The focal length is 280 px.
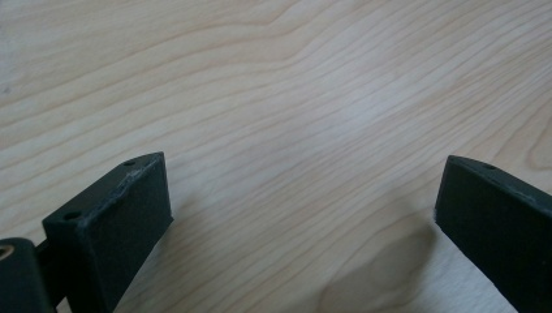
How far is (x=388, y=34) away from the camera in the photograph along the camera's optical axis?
14.1cm

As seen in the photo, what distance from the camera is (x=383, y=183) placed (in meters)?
0.108

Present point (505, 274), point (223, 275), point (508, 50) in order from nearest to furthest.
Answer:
point (505, 274), point (223, 275), point (508, 50)

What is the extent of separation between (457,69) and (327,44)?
0.204 ft

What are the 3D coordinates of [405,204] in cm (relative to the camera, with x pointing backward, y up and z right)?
(-10.5, -1.8, 4.8)

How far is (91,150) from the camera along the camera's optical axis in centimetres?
11.2

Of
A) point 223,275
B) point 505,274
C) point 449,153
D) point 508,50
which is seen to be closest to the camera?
point 505,274

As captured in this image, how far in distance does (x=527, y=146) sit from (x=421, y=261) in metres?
0.070

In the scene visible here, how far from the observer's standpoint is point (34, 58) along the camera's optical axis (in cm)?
13.1

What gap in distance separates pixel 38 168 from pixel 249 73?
93mm

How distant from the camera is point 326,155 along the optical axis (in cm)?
11.3

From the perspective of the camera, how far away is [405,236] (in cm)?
10.0

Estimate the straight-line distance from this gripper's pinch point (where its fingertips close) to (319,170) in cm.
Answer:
0.8

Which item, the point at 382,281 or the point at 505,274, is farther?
the point at 382,281

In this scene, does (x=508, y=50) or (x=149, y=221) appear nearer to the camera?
(x=149, y=221)

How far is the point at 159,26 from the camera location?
141mm

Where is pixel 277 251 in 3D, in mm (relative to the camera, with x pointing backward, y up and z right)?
(-97, -32, 1)

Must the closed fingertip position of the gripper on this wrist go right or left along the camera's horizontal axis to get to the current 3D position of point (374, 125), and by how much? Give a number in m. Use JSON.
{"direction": "right", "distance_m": 0.032}

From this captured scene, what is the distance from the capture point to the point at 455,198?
0.270 ft

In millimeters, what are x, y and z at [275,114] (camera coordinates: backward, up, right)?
(-120, 18, 0)

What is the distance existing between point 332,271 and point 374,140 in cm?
5.4

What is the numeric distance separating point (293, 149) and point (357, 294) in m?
0.056

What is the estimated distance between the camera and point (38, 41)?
0.444ft

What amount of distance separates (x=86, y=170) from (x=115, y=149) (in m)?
0.013

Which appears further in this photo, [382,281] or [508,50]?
[508,50]

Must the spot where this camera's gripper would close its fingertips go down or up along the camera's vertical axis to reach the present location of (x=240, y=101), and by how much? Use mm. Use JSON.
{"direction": "up", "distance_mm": 32}

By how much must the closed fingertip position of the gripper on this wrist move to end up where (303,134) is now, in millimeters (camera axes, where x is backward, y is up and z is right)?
(-3, 16, 2)
